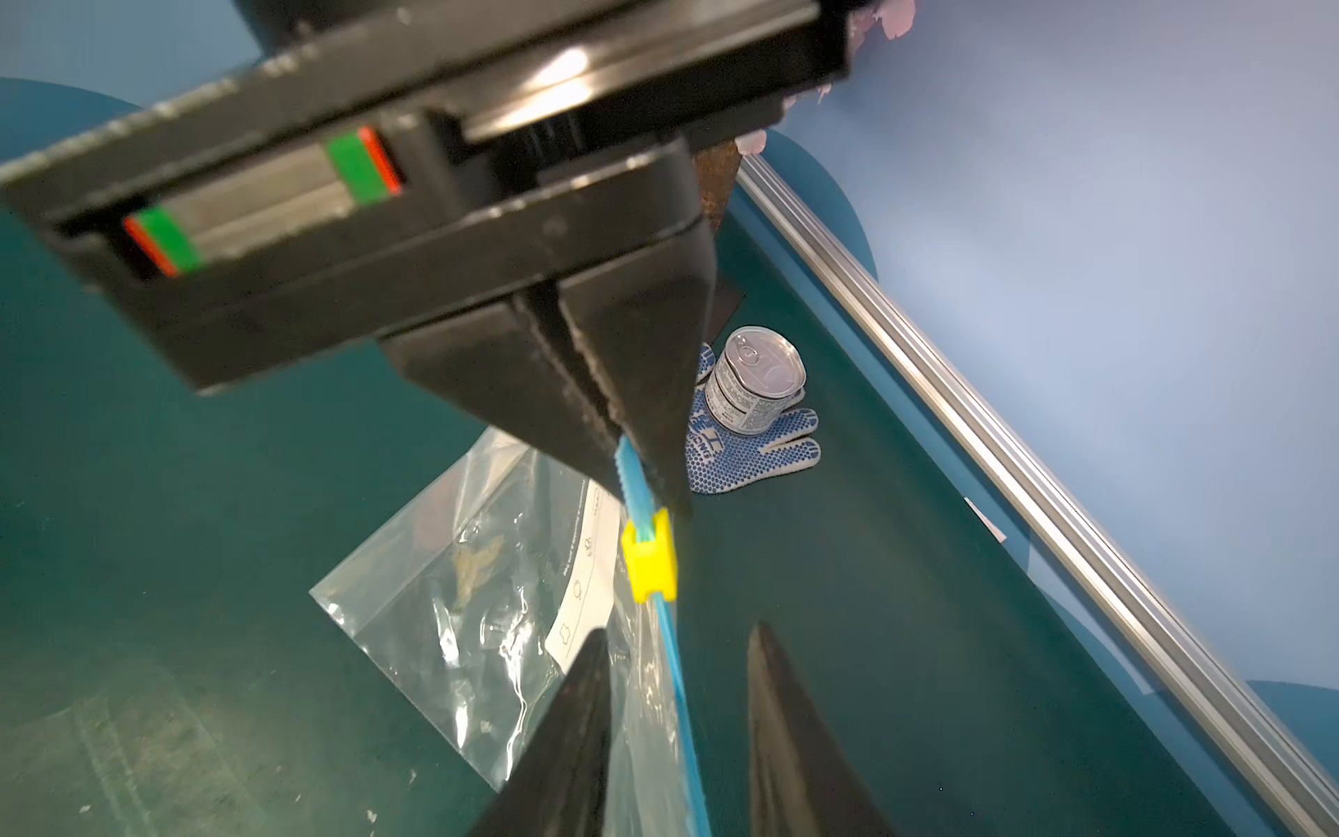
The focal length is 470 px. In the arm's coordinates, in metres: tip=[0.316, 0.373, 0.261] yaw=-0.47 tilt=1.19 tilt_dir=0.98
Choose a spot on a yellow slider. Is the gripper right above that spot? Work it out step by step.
Yellow slider: pixel (649, 566)
Spot straight below the gripper: (554, 766)
Gap right in the picture: about -0.009 m (measured parallel to the ground, though from here the point appears right of the landing spot)
Gap up in the picture: about 0.012 m
Picture right, in the arm's axes = (cos(yaw), sin(yaw)) = (cos(-0.47), sin(-0.47)) = (0.892, -0.453)
Picture up, in the arm's axes = (-sin(yaw), cos(yaw)) = (0.453, 0.892)
Move = gap right * picture right + gap up * picture up = -0.009 * (0.892, -0.453) + 0.012 * (0.453, 0.892) = (-0.003, 0.015) m
New position = tip + move = (0.316, 0.373) + (-0.003, 0.015) = (0.313, 0.388) m
Distance to move = sqrt((-0.003)^2 + 0.015^2) = 0.015 m
Lined up (within 0.02 m)? 0.015 < 0.02, so yes
